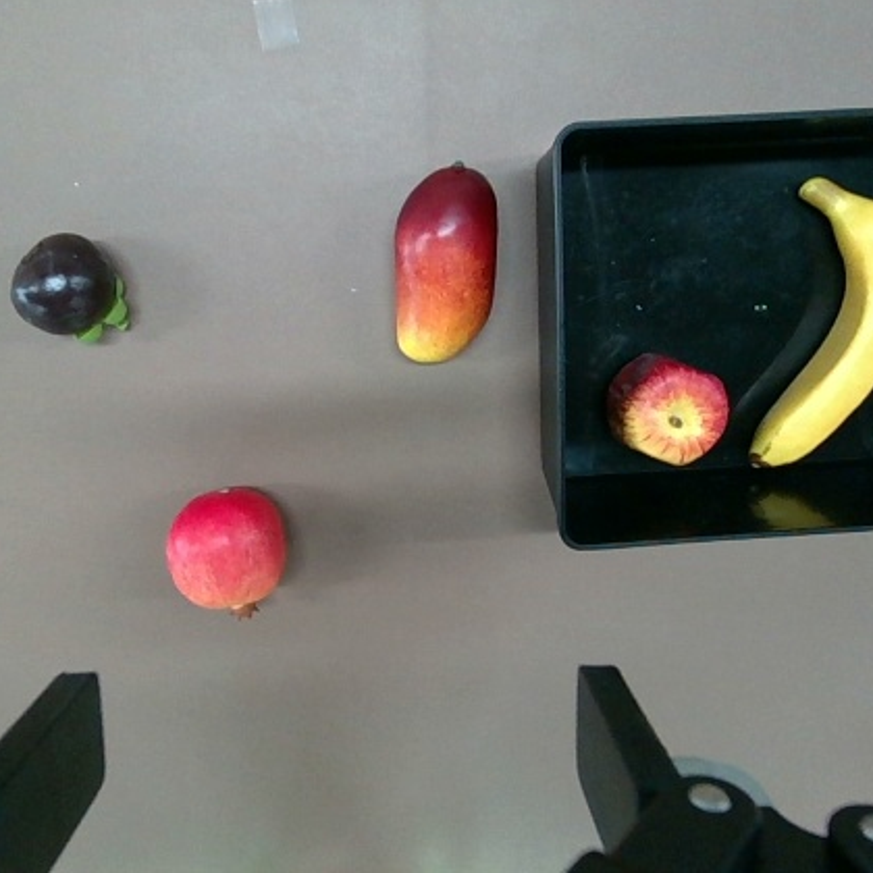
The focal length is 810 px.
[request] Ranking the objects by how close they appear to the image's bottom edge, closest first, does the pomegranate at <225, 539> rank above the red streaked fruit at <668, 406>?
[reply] yes
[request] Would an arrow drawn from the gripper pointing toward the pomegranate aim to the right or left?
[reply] left
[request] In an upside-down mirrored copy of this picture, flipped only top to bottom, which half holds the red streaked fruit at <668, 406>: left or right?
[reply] right
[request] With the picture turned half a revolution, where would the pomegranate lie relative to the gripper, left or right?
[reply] right
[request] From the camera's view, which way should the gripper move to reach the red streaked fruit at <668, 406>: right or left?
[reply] right
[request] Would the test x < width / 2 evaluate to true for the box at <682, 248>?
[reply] no
